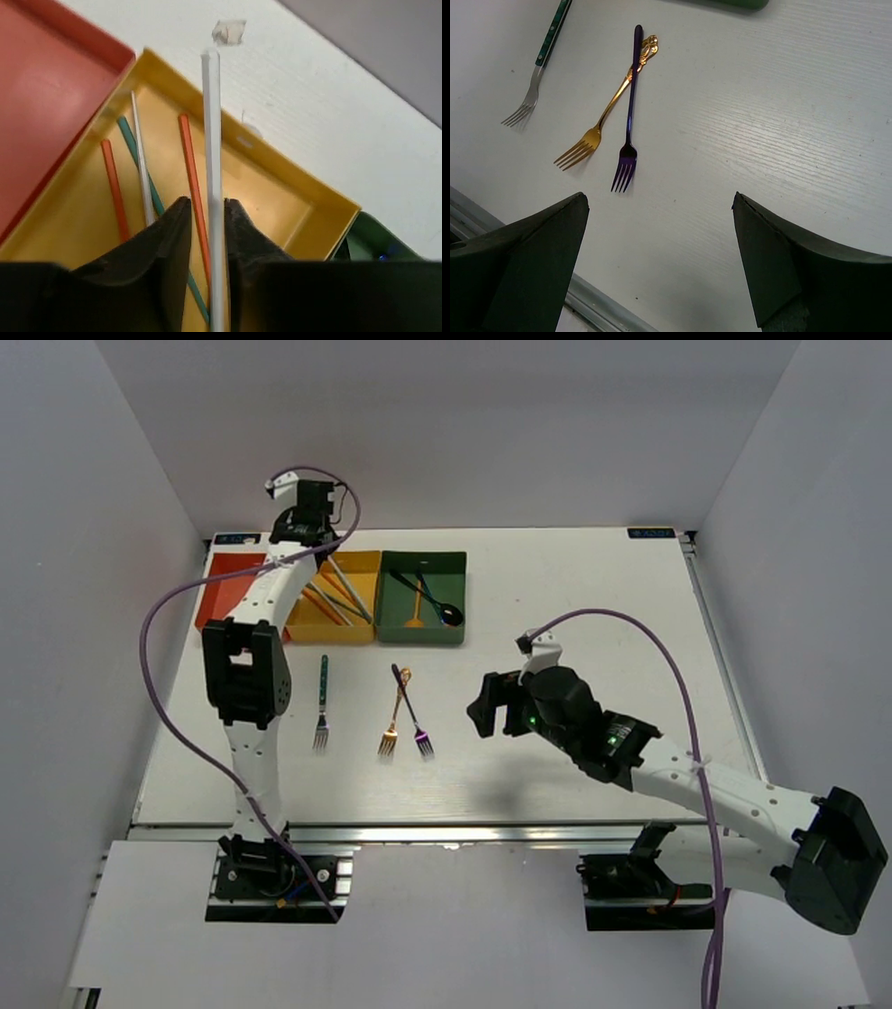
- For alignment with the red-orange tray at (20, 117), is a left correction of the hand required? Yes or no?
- yes
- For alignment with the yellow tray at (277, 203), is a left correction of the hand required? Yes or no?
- no
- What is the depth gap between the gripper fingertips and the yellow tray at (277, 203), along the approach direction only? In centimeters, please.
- 9 centimetres
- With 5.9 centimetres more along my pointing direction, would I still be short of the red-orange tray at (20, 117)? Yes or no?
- yes
